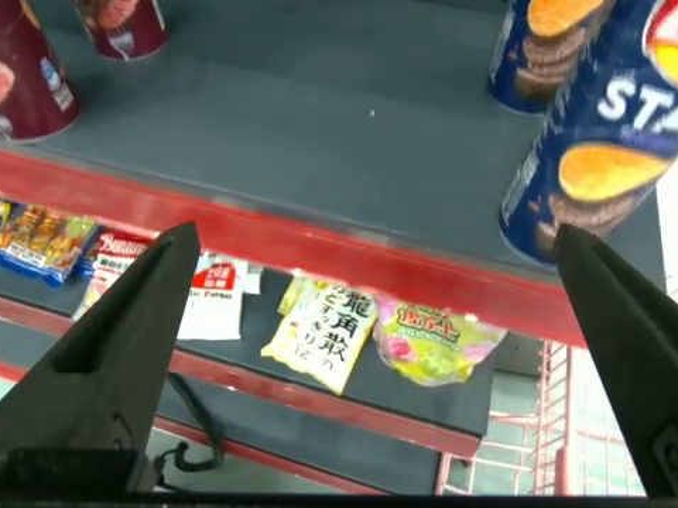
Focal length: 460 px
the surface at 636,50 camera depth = 17.8 cm
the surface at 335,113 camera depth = 37.6 cm
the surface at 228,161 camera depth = 34.4 cm
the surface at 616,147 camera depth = 21.0 cm
